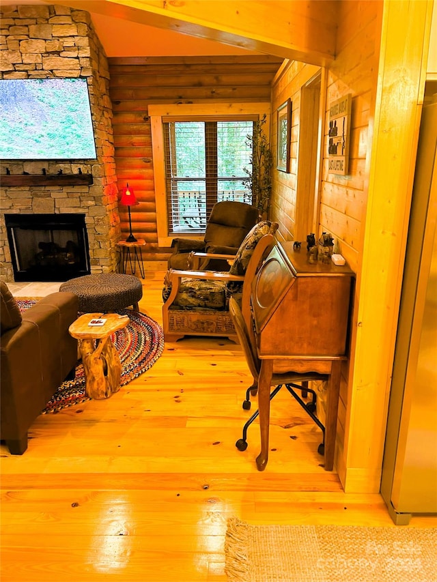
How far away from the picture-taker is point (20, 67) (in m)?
4.70

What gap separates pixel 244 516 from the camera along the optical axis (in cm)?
188

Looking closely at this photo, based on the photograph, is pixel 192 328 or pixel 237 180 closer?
pixel 192 328

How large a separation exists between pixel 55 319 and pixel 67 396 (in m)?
0.60

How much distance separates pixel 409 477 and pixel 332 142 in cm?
162

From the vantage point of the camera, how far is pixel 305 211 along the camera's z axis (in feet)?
11.7

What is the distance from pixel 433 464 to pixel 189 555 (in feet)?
3.56

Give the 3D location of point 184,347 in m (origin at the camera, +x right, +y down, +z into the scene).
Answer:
(-0.30, 0.49, 3.62)

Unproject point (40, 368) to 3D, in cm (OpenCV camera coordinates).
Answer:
(-102, 45, 239)

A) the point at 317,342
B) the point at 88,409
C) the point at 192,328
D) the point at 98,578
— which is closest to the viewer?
the point at 98,578

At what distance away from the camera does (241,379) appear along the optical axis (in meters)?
3.08

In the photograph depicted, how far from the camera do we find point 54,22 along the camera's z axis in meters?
4.53

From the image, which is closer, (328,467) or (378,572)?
(378,572)

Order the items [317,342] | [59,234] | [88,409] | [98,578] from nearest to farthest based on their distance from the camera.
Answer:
[98,578] → [317,342] → [88,409] → [59,234]

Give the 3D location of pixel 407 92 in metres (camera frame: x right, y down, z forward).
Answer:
(0.72, -0.75, 1.58)

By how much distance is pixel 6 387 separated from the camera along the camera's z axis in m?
2.11

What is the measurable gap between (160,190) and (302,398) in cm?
393

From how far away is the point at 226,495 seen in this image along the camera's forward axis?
78.9 inches

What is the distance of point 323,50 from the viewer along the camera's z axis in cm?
213

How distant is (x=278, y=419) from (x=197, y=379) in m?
0.73

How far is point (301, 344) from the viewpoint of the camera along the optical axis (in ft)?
6.47

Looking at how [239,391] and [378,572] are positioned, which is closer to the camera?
[378,572]

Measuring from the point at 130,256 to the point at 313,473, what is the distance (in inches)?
176
